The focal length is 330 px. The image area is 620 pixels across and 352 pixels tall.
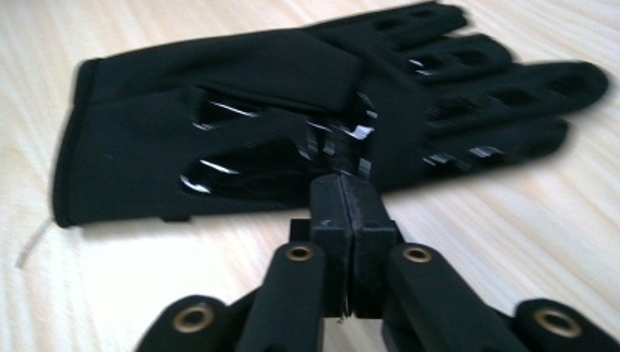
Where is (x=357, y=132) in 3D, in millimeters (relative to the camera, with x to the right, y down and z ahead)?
(18, -17, 125)

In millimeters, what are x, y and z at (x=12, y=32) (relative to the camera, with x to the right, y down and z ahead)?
(-177, -86, 192)

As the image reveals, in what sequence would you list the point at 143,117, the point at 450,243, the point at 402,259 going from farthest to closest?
the point at 143,117 → the point at 450,243 → the point at 402,259

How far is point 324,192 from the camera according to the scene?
0.291 feet

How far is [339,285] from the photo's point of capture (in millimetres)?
74

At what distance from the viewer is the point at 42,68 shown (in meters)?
0.17

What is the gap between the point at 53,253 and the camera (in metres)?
0.12

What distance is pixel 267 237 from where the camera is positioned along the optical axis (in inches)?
4.66

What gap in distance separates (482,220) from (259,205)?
0.267ft

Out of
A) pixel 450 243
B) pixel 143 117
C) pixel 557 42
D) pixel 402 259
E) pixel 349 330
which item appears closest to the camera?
pixel 402 259

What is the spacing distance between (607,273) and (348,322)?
8.9 centimetres

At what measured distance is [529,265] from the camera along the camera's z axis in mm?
109

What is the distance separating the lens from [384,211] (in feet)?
0.26

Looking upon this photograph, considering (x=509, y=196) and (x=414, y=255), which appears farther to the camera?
(x=509, y=196)

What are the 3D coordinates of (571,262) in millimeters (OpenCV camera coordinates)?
(88, 29, 109)

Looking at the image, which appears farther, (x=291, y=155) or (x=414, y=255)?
(x=291, y=155)

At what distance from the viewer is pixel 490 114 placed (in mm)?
132

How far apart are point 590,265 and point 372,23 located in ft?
0.43

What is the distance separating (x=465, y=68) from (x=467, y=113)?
24 mm

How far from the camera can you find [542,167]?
12.7 centimetres

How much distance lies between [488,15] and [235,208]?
0.17 m

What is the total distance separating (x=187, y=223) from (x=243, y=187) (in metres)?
0.03

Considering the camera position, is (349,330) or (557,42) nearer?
(349,330)
